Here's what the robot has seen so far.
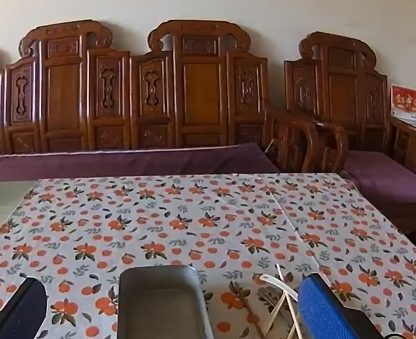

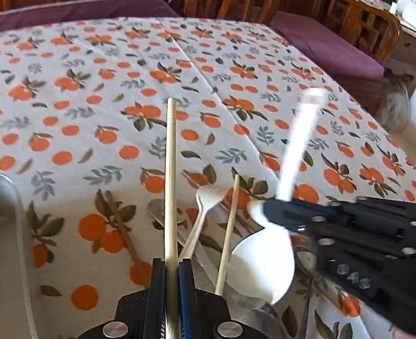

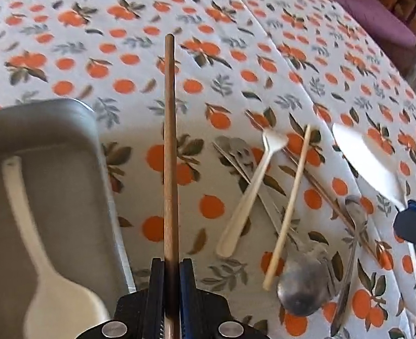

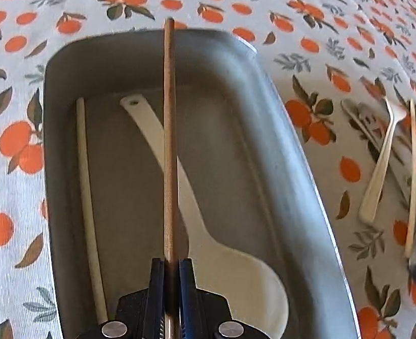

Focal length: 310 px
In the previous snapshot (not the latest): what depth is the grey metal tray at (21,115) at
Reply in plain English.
I'd estimate 20 cm.
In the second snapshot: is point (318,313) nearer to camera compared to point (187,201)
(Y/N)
Y
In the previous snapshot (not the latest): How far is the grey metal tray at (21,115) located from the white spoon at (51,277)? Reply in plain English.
About 12 cm, straight-line.
